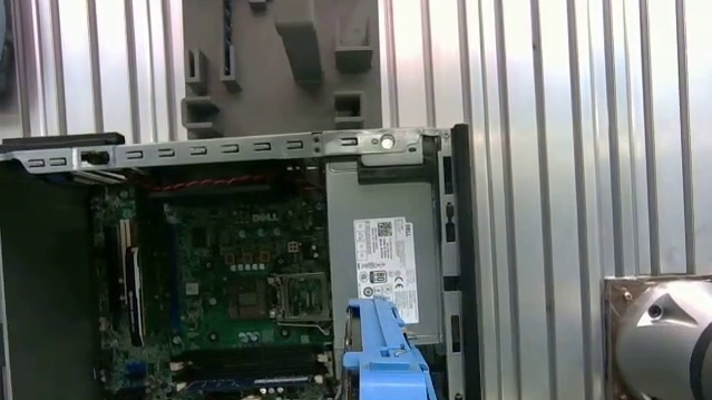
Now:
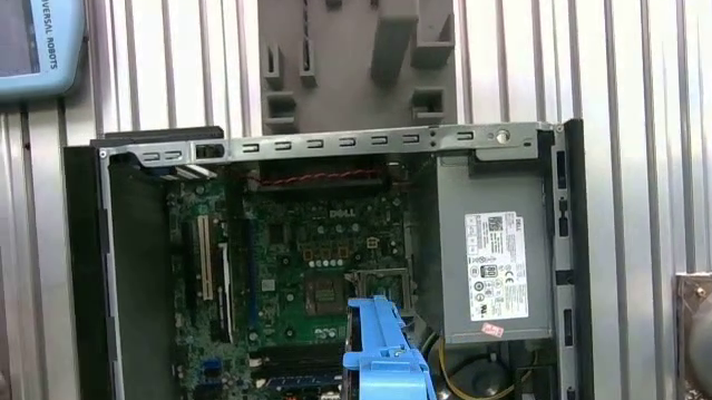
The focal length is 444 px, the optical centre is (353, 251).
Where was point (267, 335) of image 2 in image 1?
[191, 339]
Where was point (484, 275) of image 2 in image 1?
[373, 281]
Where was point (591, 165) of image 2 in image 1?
[518, 168]
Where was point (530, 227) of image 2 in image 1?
[420, 233]
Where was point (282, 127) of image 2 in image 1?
[203, 132]
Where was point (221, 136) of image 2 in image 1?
[118, 142]
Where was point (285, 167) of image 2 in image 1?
[178, 173]
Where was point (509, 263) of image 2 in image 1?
[399, 269]
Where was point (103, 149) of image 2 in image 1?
out of view
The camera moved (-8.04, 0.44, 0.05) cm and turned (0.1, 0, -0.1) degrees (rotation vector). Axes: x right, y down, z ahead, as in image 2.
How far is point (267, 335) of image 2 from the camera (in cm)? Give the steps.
Match in image 1: (191, 339)
Lens distortion: small
With the camera's turn undone = (191, 339) rotated by (-0.1, 0, 0.1) degrees = (191, 340)
Shift in x = 191 - 267 = -76 px
Pixels from centre = 191 - 353 = -162 px
Depth = (focal length * move right - pixels from centre * move ahead) / shift = (444 * (-8.04) - (-162) * 0.05) / (-76) = (-3569.76 - (-8.1)) / (-76) = -3561.66 / (-76) = 46.9 cm
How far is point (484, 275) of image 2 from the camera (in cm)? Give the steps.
Match in image 1: (373, 281)
Lens distortion: small
With the camera's turn undone = (373, 281) rotated by (-0.1, 0, 0.1) degrees = (373, 282)
Shift in x = 373 - 484 = -111 px
Pixels from centre = 373 - 353 = 20 px
Depth = (focal length * move right - pixels from centre * move ahead) / shift = (444 * (-8.04) - 20 * 0.05) / (-111) = (-3569.76 - 1) / (-111) = -3570.76 / (-111) = 32.2 cm
